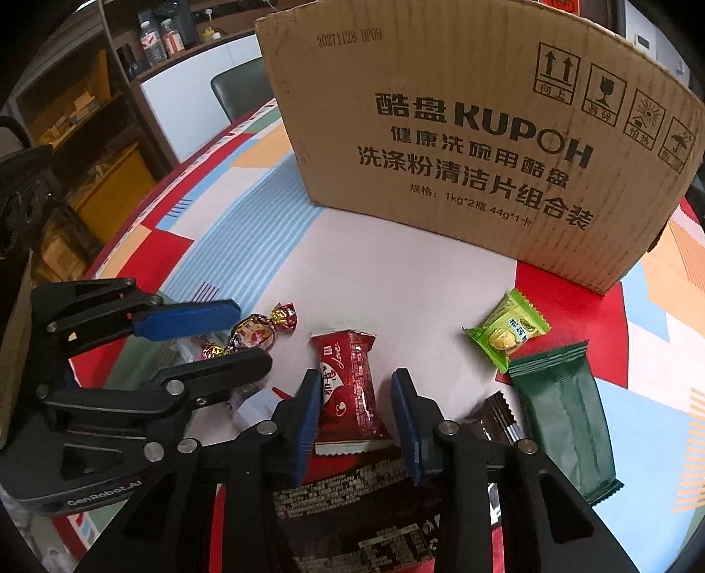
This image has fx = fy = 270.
distance from camera to the dark green pack at pixel column 560, row 419? Use centimetres.
Answer:
9.3cm
Measure the surface at column 200, row 388 to the light green candy pack at pixel column 507, row 335, straight line. Use centimetres.
Answer:
13.7cm
Work out how far the red snack pack at pixel column 350, row 384 is from the camera's viewpoint. Use centimetres.
Answer:
11.5cm
From this vantage point, how far off is the cardboard box at pixel column 463, row 146? Use centimetres.
Answer:
10.6cm
what depth is the dark brown packet at pixel column 353, row 498 at
Use centimetres.
Answer:
8.9cm
Please report the distance between the lens and the light green candy pack at pixel column 507, row 335. Use centimetres.
Answer:
11.6cm
